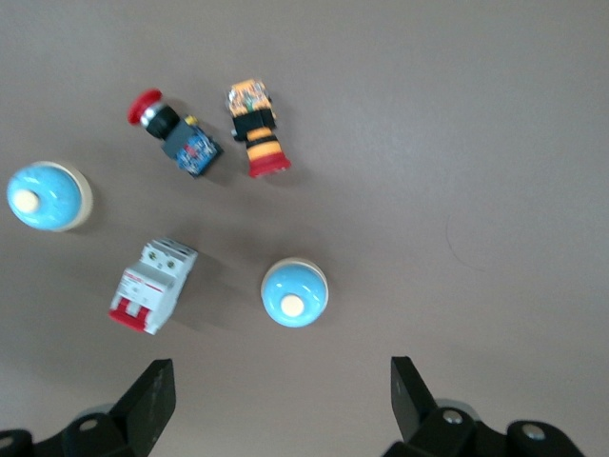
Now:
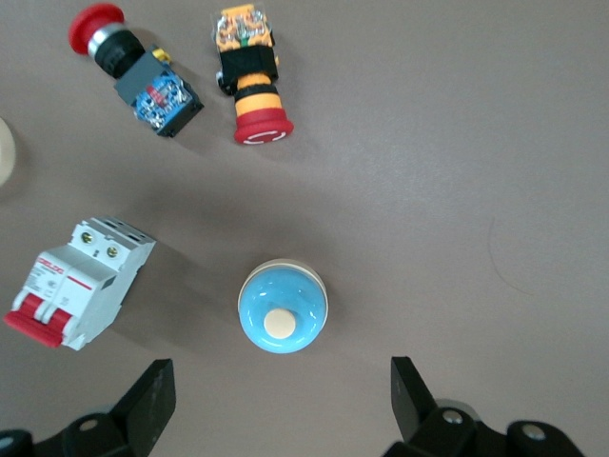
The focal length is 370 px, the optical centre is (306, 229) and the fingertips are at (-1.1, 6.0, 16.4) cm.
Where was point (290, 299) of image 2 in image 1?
[298, 288]
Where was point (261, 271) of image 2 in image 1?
[276, 268]
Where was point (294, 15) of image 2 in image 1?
[285, 77]
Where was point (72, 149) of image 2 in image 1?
[132, 190]
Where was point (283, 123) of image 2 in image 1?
[282, 162]
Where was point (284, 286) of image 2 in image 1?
[293, 278]
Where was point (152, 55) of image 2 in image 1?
[185, 122]
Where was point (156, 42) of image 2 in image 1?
[186, 110]
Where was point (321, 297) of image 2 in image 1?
[321, 284]
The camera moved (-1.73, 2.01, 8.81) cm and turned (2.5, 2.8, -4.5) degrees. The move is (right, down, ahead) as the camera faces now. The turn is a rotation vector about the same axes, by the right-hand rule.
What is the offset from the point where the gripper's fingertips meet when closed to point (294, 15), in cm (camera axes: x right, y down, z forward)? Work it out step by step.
In image 1: (285, 77)
Lens distortion: small
With the camera's turn undone = (285, 77) rotated by (-2.5, -2.8, 4.5) degrees = (279, 93)
Parallax in y = 93 - 15 = 78 px
Pixels from centre = 93 - 229 = -136 px
Depth = (focal length · move down - pixels from centre · move ahead) / parallax = (370 · 2.01 - (-136) · 8.81) / 78 = (743.7 - (-1198.16)) / 78 = 1941.86 / 78 = 24.9 cm
Right of the camera ≈ -0.8 cm
Down from the camera ≈ -14.6 cm
From the fingertips = (right, down, depth) - fingertips = (-0.8, -14.6, 24.9) - (-1.1, 6.0, 16.4) = (0.3, -20.6, 8.5) cm
Would the fingertips close on that exact spot? no
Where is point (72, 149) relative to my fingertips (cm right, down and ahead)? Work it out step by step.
In image 1: (132, 190)
Lens distortion: small
With the camera's turn undone = (132, 190) rotated by (-2.5, -2.8, 4.5) degrees = (113, 191)
Parallax in y = 191 - 149 = 42 px
Pixels from centre = 191 - 229 = -38 px
Depth = (focal length · move down - pixels from centre · move ahead) / parallax = (370 · 2.01 - (-38) · 8.81) / 42 = (743.7 - (-334.78)) / 42 = 1078.48 / 42 = 25.7 cm
Right of the camera ≈ -16.5 cm
Down from the camera ≈ -5.7 cm
From the fingertips = (right, down, depth) - fingertips = (-16.5, -5.7, 25.7) - (-1.1, 6.0, 16.4) = (-15.4, -11.7, 9.3) cm
Would the fingertips close on that exact spot? no
